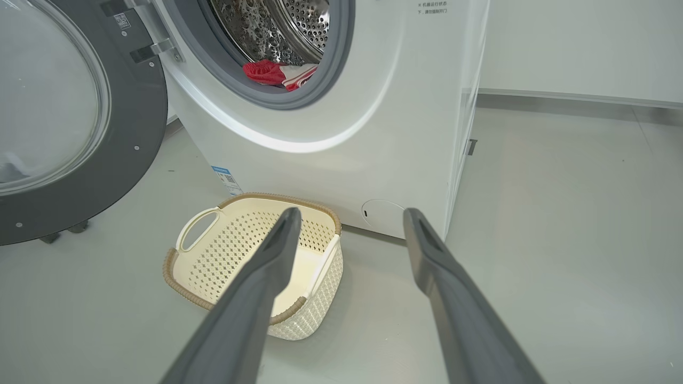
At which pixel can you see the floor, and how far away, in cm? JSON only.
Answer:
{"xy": [560, 240], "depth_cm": 50.1}

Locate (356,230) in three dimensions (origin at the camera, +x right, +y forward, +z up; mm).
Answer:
(35, 611, -47)

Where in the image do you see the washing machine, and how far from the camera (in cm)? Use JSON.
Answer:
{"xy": [416, 134], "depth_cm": 36.2}

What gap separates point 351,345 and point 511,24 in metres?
0.862

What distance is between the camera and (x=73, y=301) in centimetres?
60.0

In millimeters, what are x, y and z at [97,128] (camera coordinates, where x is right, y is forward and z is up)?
(-388, 402, 129)

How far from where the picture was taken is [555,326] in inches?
15.72

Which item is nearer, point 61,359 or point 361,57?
point 361,57

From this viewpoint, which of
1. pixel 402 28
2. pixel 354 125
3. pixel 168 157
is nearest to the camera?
pixel 402 28

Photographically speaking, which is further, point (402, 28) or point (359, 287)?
point (359, 287)

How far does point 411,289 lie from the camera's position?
0.486m

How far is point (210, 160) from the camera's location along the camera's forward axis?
0.635m

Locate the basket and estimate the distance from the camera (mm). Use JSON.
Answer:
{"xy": [278, 198], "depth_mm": 526}

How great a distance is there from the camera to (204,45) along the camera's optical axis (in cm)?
43.4

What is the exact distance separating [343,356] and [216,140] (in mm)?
498

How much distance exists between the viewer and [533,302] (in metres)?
0.432

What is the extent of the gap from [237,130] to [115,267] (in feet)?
1.668

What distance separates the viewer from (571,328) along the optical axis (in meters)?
0.392

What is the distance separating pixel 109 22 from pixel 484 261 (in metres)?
0.739

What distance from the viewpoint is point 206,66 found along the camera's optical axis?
45.1cm

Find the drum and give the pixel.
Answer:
(266,21)
